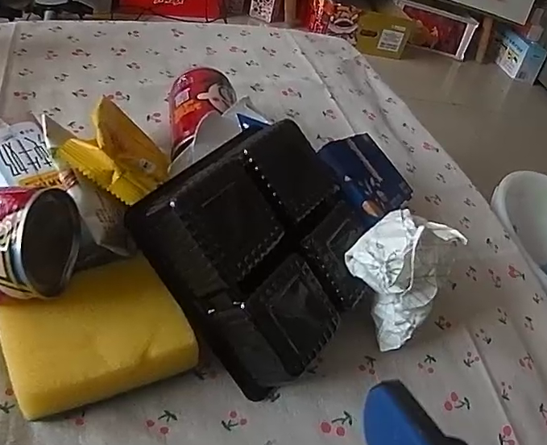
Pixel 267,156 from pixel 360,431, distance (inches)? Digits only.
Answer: 5.9
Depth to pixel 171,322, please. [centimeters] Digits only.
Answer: 22.1
